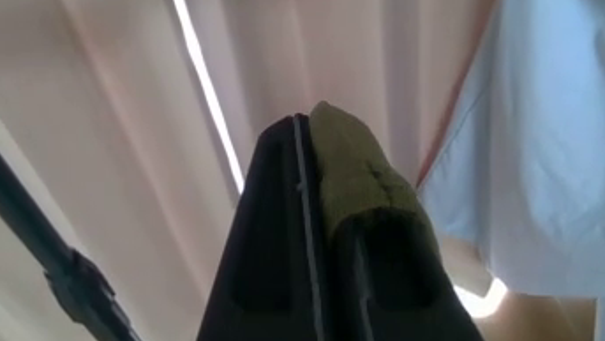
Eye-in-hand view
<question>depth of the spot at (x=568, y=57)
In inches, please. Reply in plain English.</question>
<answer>The estimated depth of the spot at (x=568, y=57) from the camera is 20.0 inches.</answer>
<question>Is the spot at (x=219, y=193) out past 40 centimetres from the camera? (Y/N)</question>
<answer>Y.</answer>
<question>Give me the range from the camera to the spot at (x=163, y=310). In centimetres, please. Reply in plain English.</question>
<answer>The spot at (x=163, y=310) appears at a camera distance of 97.9 centimetres.</answer>
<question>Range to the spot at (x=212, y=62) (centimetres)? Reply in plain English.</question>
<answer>The distance from the camera to the spot at (x=212, y=62) is 61.0 centimetres.</answer>
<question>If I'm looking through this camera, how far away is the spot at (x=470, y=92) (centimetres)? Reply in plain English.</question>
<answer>The estimated depth of the spot at (x=470, y=92) from the camera is 74.4 centimetres.</answer>
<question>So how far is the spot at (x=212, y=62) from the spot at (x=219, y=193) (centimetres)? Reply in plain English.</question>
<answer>The segment joining the spot at (x=212, y=62) and the spot at (x=219, y=193) has a length of 21.3 centimetres.</answer>
